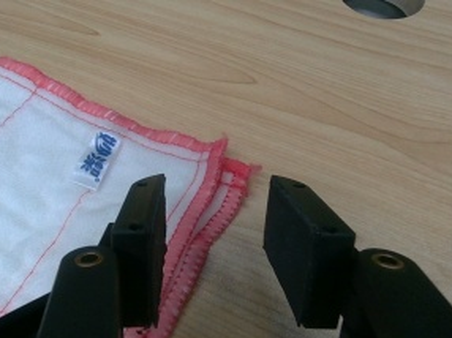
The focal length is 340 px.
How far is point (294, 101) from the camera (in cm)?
17.2
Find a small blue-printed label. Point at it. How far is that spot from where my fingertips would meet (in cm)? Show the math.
Where the fingertips would meet: at (209, 209), depth ≈ 11.2 cm
Small blue-printed label: at (105, 142), depth ≈ 15.0 cm
Forward = object depth - fingertip depth = 15.0 - 11.2 = 3.8 cm
Right of the fingertips ≈ -4.3 cm
Down from the fingertips ≈ -2.7 cm
Distance = sqrt(forward^2 + right^2 + down^2) = sqrt(3.8^2 + (-4.3)^2 + (-2.7)^2) = 6.3 cm
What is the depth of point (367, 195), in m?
0.14
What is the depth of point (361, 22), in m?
0.20
